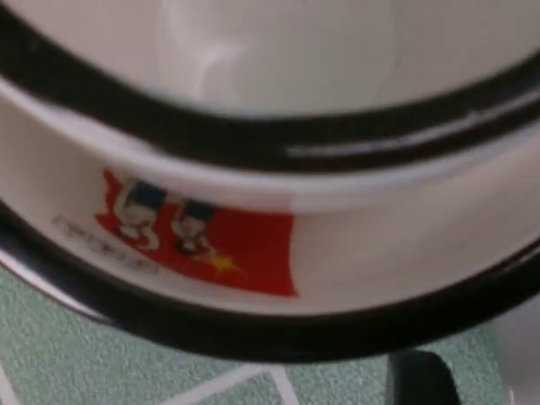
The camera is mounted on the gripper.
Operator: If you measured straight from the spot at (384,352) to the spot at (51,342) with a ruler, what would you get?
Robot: 3 inches
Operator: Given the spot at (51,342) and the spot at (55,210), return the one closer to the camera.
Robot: the spot at (55,210)
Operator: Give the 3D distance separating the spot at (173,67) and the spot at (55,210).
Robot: 2 inches
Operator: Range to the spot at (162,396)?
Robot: 6 inches
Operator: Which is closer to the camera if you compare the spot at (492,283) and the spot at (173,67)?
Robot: the spot at (492,283)
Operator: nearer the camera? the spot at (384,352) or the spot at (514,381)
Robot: the spot at (384,352)
